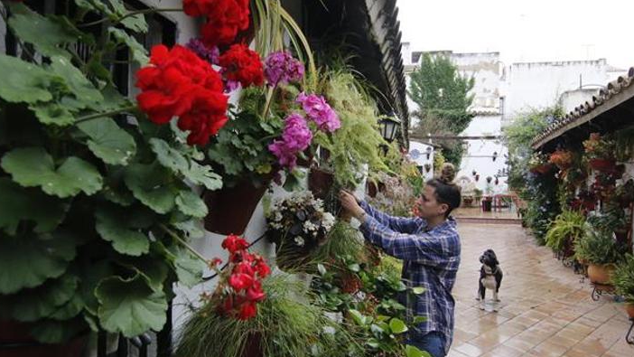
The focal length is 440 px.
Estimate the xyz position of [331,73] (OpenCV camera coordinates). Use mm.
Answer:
(91, -625, 2633)

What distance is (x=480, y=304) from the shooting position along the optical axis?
237 inches

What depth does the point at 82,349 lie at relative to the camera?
0.85 metres

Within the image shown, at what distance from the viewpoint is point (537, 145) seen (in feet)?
35.4

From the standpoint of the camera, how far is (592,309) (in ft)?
19.4

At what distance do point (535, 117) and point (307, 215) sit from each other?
45.5ft

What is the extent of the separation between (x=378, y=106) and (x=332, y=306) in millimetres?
3761

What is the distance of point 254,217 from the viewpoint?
2.30 metres

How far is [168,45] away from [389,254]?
1.62 metres

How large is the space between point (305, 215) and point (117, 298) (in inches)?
59.6

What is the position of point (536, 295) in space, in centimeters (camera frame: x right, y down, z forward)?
(331, 177, 655)

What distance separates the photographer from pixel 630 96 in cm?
447

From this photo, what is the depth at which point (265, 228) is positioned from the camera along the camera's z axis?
242 cm

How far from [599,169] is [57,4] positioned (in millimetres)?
7367

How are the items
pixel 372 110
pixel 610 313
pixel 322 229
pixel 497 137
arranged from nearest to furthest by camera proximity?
pixel 322 229 < pixel 372 110 < pixel 610 313 < pixel 497 137

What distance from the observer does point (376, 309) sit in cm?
240

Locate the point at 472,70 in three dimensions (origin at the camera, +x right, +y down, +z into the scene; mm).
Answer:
(11192, -7708, 31383)

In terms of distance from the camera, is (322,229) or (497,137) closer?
(322,229)

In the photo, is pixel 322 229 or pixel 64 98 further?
pixel 322 229

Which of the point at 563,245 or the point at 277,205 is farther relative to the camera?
the point at 563,245

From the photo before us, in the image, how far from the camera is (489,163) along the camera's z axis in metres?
26.7

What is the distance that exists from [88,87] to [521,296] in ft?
22.7

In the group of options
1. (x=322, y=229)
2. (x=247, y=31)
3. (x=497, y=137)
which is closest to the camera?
(x=247, y=31)
